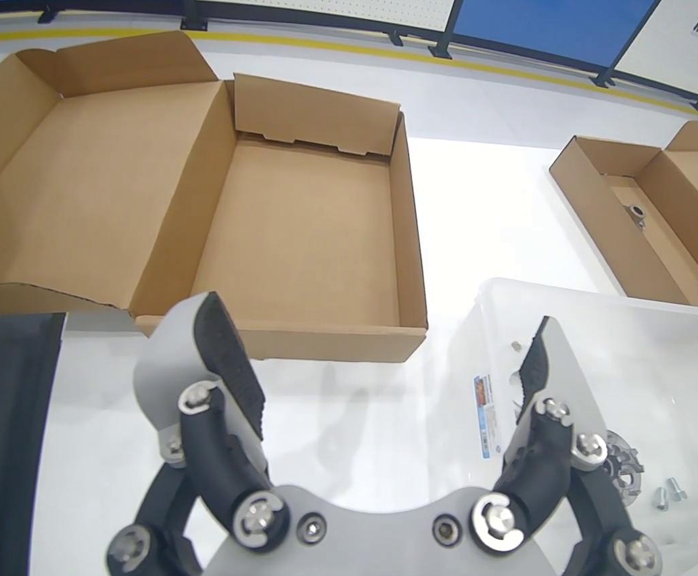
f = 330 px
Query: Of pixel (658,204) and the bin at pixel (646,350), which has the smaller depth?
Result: It looks like the bin at pixel (646,350) is nearer.
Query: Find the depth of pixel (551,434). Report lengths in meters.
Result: 0.072 meters or so.
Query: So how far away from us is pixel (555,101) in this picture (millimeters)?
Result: It's roughly 1780 millimeters from the lens.
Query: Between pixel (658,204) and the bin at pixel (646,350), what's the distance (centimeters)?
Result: 32.3 centimeters or so.
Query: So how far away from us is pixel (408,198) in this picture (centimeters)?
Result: Approximately 34.7 centimeters.
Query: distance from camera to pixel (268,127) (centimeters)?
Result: Depth: 42.4 centimeters.
